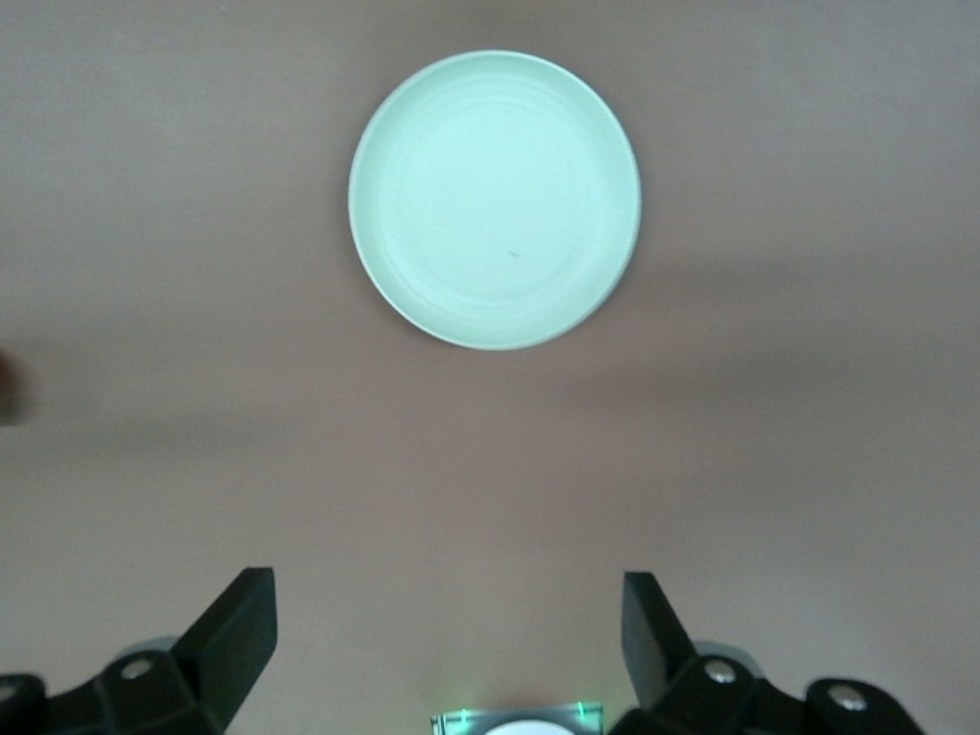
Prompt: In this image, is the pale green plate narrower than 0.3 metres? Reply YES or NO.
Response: YES

